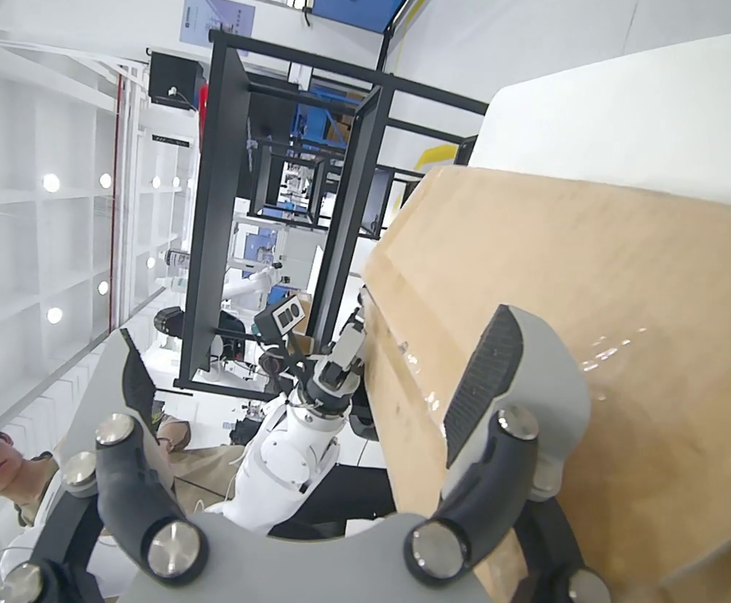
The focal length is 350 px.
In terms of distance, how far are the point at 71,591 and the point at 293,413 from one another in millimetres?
381

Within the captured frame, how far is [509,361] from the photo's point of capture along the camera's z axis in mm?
84

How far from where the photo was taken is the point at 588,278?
0.483ft

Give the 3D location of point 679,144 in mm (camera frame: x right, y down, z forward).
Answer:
(242, -119, 286)

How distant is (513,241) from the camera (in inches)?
7.09

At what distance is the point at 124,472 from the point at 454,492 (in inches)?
2.50

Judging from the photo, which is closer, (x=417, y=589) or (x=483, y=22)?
(x=417, y=589)

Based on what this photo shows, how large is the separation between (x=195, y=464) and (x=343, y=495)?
1.271 feet

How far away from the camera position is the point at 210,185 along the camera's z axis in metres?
0.708

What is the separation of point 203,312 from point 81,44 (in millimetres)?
3513

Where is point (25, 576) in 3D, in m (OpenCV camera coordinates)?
(-0.061, 0.050, 0.053)

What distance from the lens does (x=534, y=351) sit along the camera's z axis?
82 millimetres

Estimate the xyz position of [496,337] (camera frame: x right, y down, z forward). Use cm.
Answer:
(3.1, 1.0, 9.2)

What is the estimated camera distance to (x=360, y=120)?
0.974 meters

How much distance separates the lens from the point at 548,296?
152mm

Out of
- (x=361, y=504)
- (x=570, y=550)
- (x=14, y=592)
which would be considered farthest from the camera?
(x=361, y=504)

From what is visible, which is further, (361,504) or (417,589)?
(361,504)

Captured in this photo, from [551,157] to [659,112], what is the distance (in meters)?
0.126

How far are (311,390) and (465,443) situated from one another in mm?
343

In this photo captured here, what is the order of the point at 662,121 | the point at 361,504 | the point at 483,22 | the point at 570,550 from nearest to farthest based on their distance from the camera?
the point at 570,550 < the point at 662,121 < the point at 361,504 < the point at 483,22

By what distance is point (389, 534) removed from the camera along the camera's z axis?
0.207 ft

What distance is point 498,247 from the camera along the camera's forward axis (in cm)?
18.9

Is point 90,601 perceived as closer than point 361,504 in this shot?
Yes
